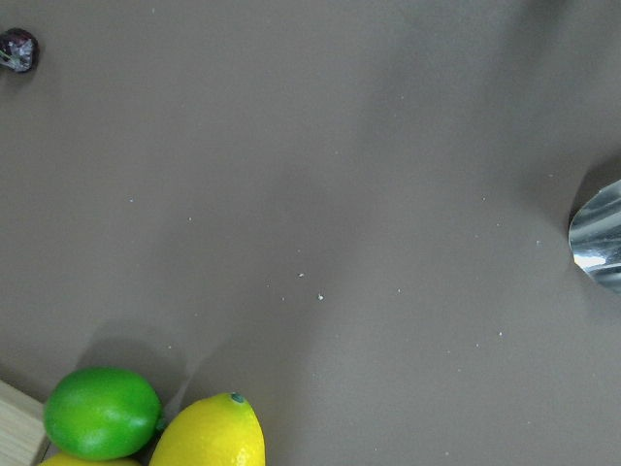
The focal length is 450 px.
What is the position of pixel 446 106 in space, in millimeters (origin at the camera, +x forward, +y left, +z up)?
(285, -86, 79)

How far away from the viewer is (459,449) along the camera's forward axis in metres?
0.295

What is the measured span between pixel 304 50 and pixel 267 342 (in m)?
0.192

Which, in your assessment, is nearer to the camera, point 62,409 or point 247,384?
point 62,409

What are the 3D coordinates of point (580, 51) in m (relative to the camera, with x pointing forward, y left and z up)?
(0.278, -0.167, 0.112)

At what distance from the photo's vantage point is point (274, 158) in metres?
0.293

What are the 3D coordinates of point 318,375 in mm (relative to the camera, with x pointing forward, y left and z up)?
(299, -5, -96)

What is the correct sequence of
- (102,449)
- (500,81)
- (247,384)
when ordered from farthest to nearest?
1. (247,384)
2. (500,81)
3. (102,449)

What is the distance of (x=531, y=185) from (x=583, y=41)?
0.310ft

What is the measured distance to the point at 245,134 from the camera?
0.294m

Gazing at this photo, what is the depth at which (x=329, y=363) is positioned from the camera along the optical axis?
0.978 feet

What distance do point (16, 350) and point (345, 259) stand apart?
9.38 inches

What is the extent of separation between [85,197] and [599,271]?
1.100 feet

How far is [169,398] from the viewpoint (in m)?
0.306

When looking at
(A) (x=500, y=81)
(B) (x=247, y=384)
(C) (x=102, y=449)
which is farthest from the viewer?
(B) (x=247, y=384)

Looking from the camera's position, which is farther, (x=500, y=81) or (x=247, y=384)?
(x=247, y=384)

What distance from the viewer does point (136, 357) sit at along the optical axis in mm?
306

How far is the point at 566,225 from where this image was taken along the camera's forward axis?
11.17 inches

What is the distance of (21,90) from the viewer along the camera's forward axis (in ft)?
0.990

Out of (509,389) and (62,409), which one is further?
(509,389)

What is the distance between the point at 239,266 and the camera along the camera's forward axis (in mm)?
299

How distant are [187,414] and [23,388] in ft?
0.439

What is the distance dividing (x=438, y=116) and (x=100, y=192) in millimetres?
228
